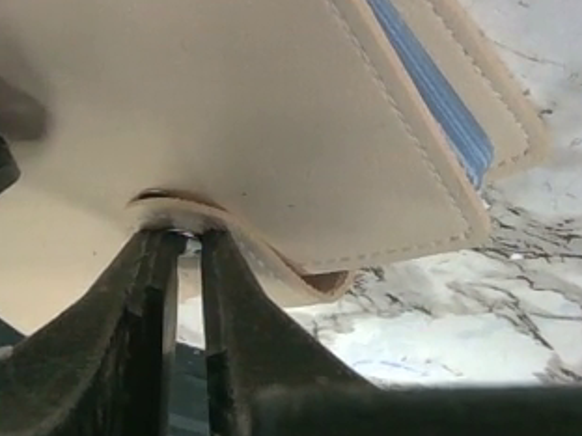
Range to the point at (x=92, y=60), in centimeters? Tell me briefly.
Maybe 11.9 cm.
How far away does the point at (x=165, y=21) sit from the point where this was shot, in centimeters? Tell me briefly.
11.1 cm or so.
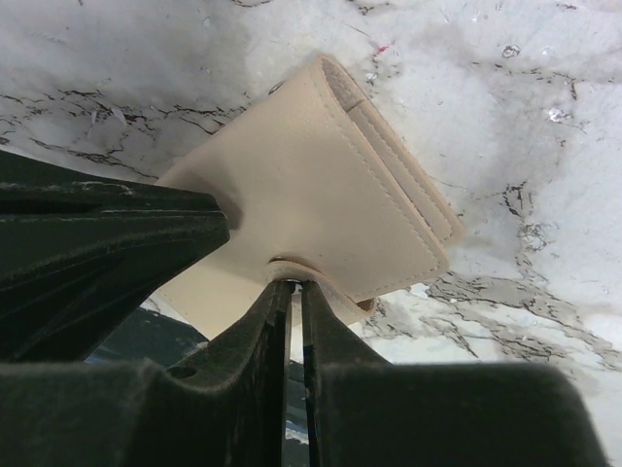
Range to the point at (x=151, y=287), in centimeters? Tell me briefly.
Maybe 12.4 cm.
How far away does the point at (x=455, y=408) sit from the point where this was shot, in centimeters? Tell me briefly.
3.1 cm or so.
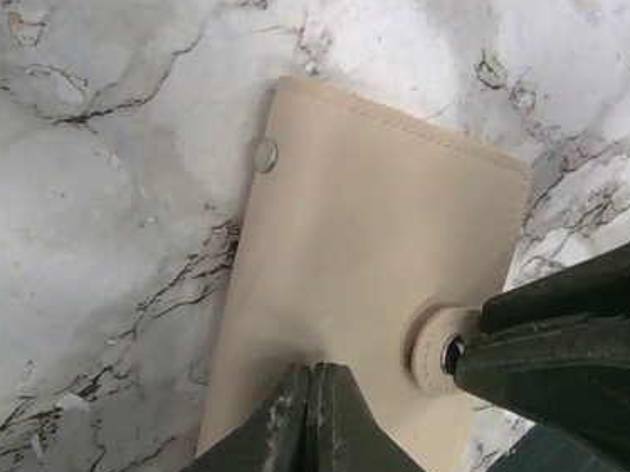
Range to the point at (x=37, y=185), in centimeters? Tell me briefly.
Maybe 12.6 cm.
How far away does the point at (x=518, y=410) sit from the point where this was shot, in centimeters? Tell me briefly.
16.1 cm or so.
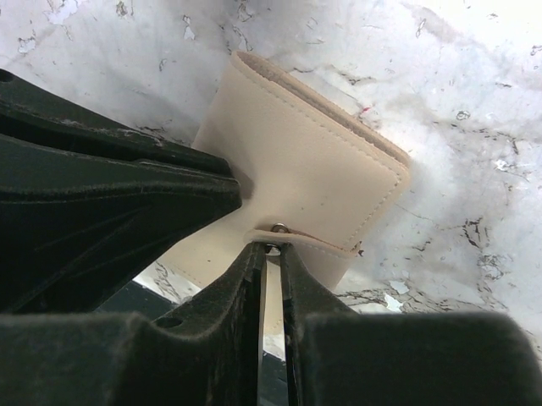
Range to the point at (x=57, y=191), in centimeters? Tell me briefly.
Maybe 8.6 cm.
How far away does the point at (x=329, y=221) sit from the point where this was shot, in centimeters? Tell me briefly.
14.1 cm or so.
